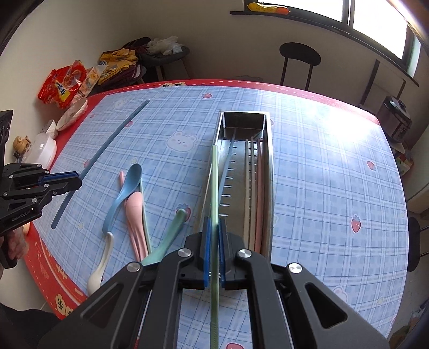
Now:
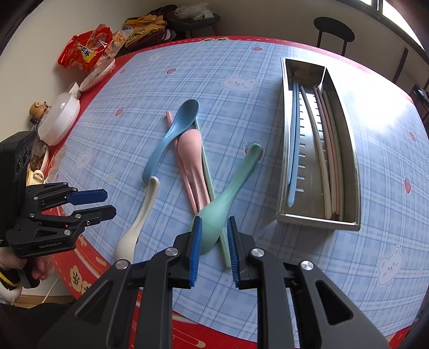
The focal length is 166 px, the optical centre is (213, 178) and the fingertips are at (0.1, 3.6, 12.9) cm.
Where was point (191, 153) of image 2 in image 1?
[134, 216]
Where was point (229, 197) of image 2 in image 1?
[161, 252]
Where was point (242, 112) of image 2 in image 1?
[178, 175]
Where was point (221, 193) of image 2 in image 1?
[156, 248]
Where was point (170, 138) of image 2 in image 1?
[121, 200]
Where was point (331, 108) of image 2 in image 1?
[264, 161]
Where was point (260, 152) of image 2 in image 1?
[184, 216]
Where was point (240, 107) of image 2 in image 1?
[177, 169]
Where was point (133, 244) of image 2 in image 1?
[99, 281]
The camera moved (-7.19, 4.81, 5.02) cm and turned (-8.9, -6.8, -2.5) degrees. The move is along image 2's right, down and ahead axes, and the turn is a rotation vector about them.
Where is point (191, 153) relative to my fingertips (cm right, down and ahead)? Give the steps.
Same point in image 1: (134, 216)
Lens distortion: too large to triangulate
Depth by eye ≈ 20.8 cm
Right of the camera = (x - centre x) * depth / focal length = (191 - 213) * 20.8 / 166 = -2.8 cm
Down from the camera = (y - centre y) * depth / focal length = (153 - 178) * 20.8 / 166 = -3.1 cm
Offset = (right, down, depth) - fingertips = (-2.8, -3.1, 20.8) - (0.1, 3.6, 12.9) = (-2.9, -6.7, 7.9) cm
If I closed now, would that point be between the fingertips? no
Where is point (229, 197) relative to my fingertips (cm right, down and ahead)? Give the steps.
Same point in image 1: (161, 252)
Lens distortion: too large to triangulate
Depth by eye ≈ 18.7 cm
Right of the camera = (x - centre x) * depth / focal length = (229 - 213) * 18.7 / 166 = 1.8 cm
Down from the camera = (y - centre y) * depth / focal length = (197 - 178) * 18.7 / 166 = 2.1 cm
Offset = (right, down, depth) - fingertips = (1.8, 2.1, 18.7) - (0.1, 3.6, 12.9) = (1.7, -1.5, 5.8) cm
If I closed now, would that point be between the fingertips? no
